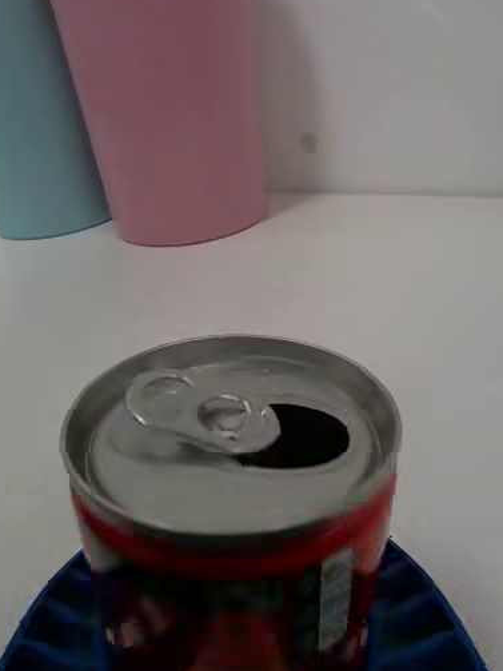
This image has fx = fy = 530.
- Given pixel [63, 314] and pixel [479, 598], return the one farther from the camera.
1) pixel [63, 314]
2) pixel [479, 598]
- 1
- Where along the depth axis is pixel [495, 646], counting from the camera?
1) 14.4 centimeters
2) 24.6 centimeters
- 1
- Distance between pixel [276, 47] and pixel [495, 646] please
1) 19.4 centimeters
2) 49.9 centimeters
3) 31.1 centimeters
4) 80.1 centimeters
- 2
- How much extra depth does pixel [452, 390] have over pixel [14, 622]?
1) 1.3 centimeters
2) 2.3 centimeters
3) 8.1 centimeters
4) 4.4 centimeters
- 3
